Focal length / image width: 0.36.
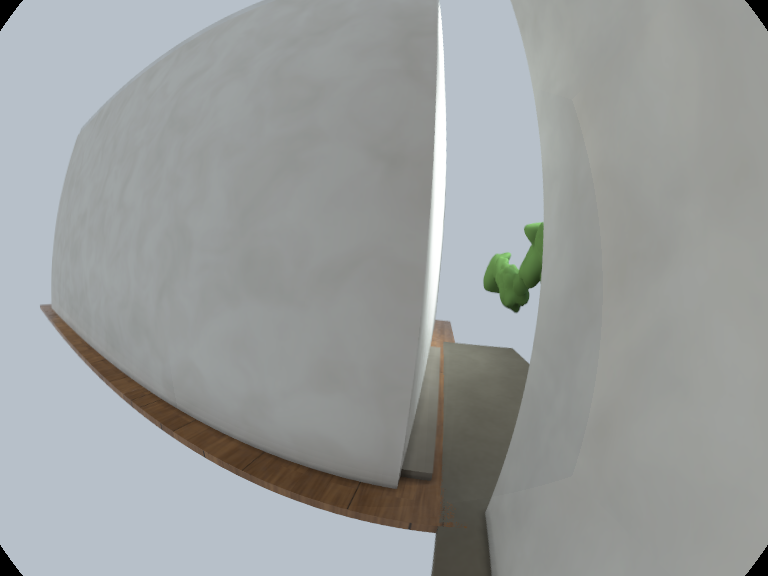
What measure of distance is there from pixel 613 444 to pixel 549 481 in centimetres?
26.7

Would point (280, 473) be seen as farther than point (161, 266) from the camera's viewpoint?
No

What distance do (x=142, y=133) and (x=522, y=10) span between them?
8.993 feet

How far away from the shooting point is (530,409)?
2.410 feet

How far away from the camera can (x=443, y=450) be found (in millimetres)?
1375

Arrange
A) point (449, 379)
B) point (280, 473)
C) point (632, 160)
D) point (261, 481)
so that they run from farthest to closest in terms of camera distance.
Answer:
point (449, 379) > point (280, 473) > point (261, 481) > point (632, 160)

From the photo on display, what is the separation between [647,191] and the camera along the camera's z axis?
28.3 centimetres

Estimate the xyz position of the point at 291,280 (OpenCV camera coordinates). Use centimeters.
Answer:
(-38.4, -3.1, 111.3)

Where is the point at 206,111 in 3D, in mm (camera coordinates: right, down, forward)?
(-1119, -1113, 1255)

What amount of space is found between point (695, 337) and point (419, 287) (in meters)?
0.866

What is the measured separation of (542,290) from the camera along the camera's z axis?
0.800 m

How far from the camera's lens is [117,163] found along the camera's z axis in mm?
1535

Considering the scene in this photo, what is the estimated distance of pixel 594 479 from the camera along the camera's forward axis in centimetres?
31.1

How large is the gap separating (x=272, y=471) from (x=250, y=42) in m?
2.549

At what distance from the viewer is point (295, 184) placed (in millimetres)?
1108

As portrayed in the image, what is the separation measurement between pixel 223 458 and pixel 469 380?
2304 mm

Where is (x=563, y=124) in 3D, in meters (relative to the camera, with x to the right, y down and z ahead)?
(0.516, -0.470, 0.587)

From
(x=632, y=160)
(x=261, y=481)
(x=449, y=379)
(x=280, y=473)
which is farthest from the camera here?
(x=449, y=379)

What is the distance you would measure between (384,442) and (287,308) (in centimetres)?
69.5

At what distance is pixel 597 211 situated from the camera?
1.509ft

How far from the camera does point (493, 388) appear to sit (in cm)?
240.6

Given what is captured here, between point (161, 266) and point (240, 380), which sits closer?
point (240, 380)
